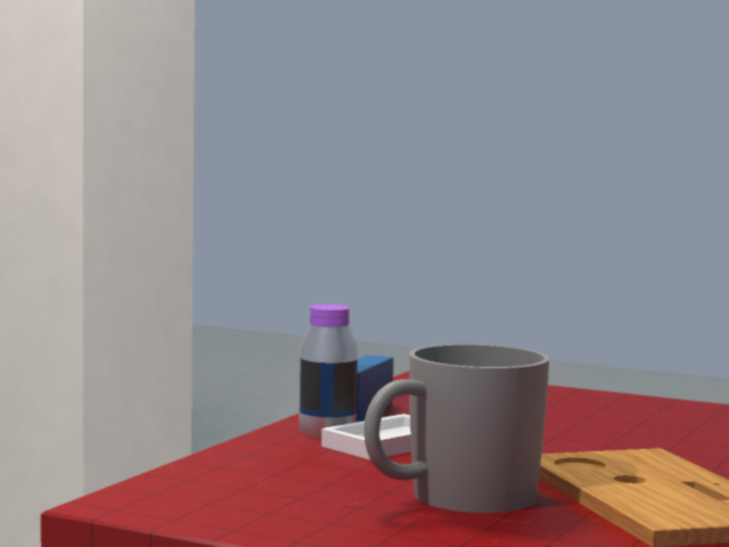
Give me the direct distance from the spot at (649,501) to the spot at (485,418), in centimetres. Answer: 11.5 cm
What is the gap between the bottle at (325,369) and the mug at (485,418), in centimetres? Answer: 14.0 cm
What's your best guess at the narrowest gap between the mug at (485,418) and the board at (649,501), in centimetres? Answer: 2.0 cm
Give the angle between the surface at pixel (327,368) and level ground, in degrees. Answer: 90 deg
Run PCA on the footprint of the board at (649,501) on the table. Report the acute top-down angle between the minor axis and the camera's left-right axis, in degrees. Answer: 18 deg
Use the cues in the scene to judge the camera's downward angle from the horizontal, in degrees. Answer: 7 deg
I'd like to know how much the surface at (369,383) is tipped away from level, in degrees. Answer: 90 deg
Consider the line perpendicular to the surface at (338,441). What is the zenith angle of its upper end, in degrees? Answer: 90 deg
